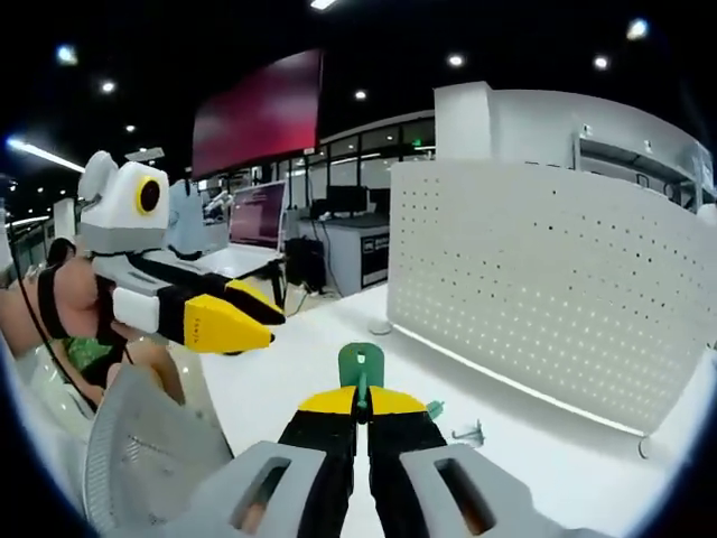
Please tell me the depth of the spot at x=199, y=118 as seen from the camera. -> 60.4 centimeters
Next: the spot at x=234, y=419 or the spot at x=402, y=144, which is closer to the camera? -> the spot at x=234, y=419
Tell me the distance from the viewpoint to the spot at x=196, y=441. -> 22.0 centimeters
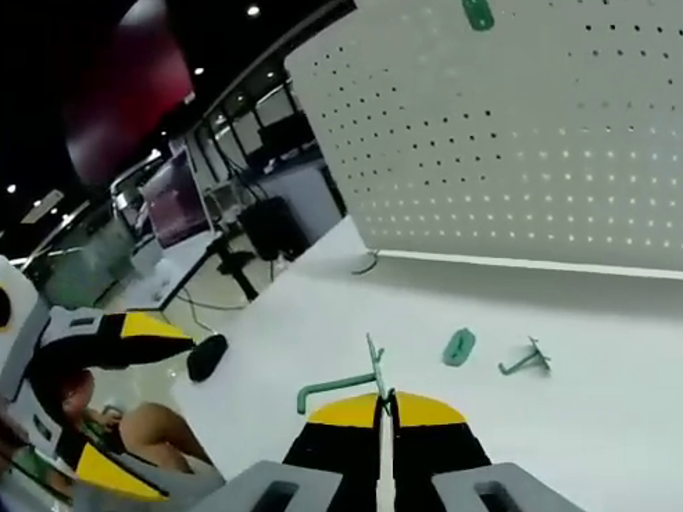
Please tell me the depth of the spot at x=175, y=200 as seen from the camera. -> 72.1 centimeters
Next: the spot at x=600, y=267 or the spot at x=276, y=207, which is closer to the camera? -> the spot at x=600, y=267
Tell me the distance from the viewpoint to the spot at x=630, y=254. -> 21.4 centimeters
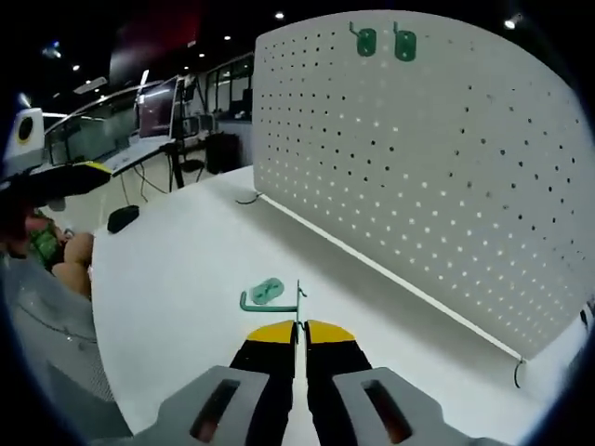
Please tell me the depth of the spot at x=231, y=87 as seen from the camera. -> 404.6 centimeters
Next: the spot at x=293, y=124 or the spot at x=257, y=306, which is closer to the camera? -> the spot at x=257, y=306
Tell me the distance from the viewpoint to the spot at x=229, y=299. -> 23.3 centimeters
